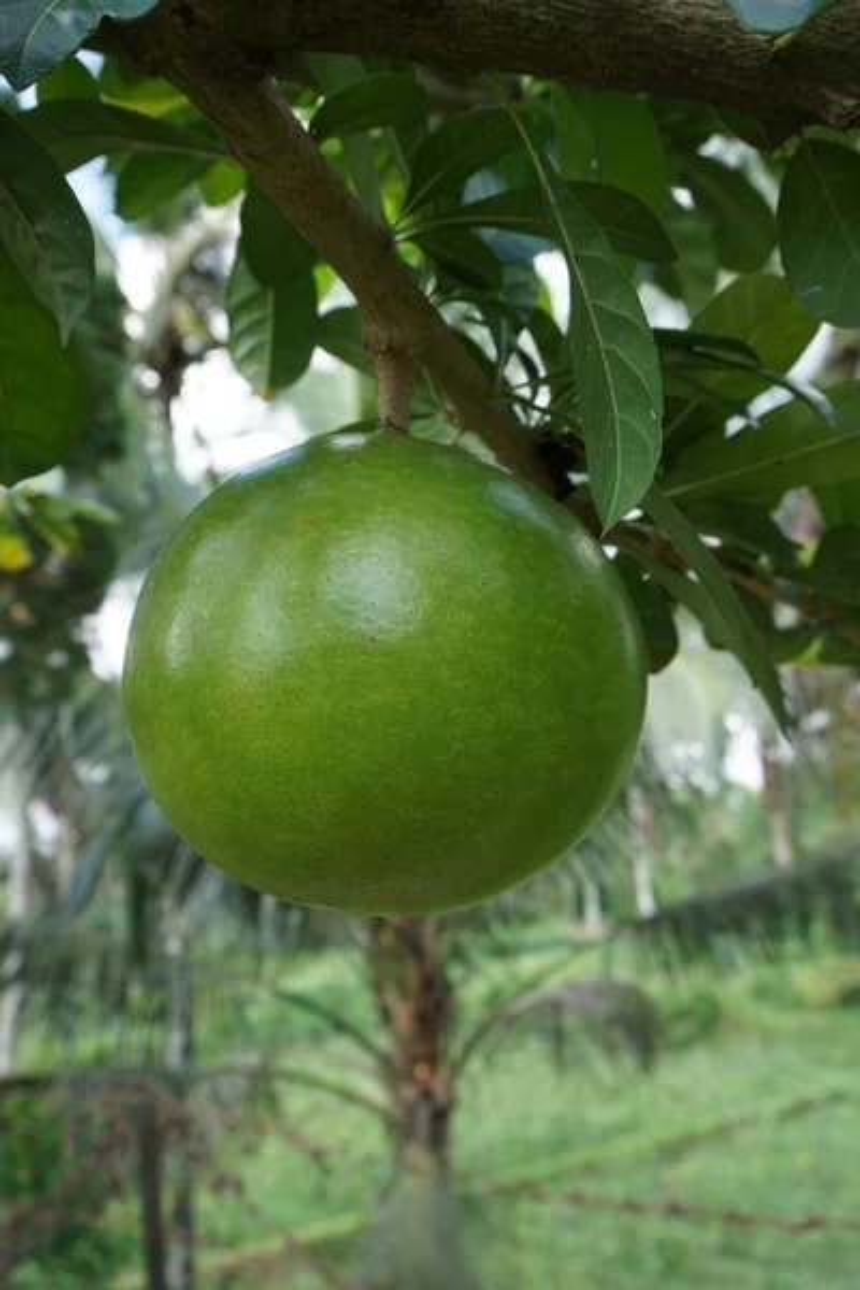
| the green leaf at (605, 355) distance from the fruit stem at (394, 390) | 0.094 meters |
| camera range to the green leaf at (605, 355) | 0.635 meters |
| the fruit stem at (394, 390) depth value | 0.696 meters |
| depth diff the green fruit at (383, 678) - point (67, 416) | -0.145 meters |
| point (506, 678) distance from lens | 0.629 meters |
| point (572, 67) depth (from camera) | 0.595 meters |
